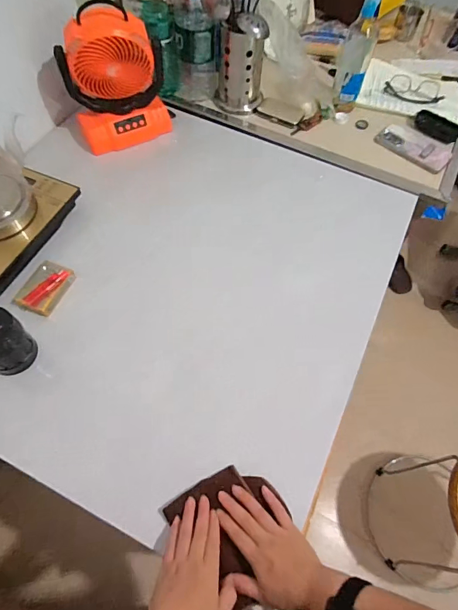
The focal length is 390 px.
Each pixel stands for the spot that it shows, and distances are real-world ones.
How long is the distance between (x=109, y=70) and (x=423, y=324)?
139.7 cm

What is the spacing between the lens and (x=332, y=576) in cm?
43.4

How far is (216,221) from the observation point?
2.746 ft

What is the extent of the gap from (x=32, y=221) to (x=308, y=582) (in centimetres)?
71.1

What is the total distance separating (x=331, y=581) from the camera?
431 millimetres

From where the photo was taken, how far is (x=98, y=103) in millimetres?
821

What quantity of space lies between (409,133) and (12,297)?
36.08 inches

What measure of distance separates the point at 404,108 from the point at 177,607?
108.6 cm

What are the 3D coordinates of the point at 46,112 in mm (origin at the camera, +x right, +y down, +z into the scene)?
(-408, -432, 875)

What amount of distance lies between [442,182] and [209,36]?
60.0 cm

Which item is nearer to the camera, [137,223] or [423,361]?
[137,223]

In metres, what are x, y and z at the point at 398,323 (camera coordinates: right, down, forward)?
(0.688, 0.073, 1.573)

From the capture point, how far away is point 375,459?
47.61 inches

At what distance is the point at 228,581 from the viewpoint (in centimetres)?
45.7

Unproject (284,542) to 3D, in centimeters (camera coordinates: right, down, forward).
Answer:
(6.9, 29.0, 47.2)

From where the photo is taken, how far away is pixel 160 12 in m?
0.822

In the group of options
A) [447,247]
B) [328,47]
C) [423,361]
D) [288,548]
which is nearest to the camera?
[288,548]

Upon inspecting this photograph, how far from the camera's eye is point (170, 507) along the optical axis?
51.6cm

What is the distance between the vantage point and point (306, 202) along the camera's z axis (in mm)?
842

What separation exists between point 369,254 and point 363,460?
0.775m

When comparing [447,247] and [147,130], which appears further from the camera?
[447,247]

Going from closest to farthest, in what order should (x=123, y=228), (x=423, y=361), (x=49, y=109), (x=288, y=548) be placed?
(x=288, y=548) < (x=123, y=228) < (x=49, y=109) < (x=423, y=361)

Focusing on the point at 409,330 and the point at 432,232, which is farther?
the point at 432,232
